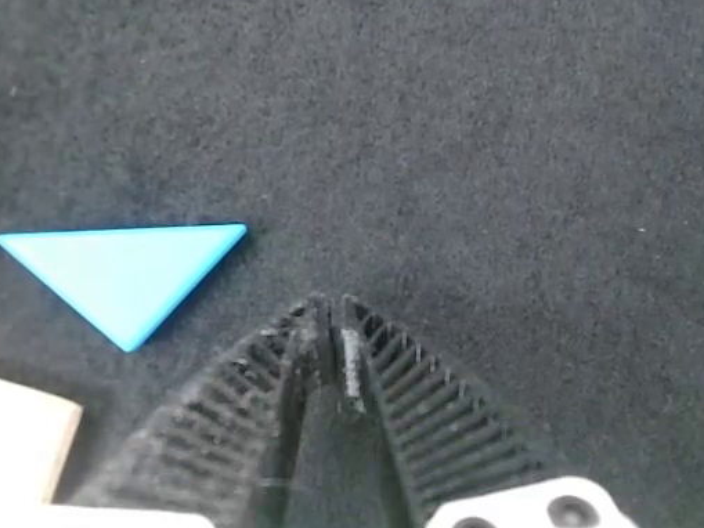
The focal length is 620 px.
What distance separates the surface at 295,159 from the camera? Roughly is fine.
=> 14 cm.
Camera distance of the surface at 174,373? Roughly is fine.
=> 14 cm.
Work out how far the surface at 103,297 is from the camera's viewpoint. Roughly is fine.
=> 13 cm.
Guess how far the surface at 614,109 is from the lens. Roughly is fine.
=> 15 cm.
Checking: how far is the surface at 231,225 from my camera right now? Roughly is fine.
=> 14 cm.
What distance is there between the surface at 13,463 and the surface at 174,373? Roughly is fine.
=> 3 cm.
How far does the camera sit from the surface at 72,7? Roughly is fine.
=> 14 cm.
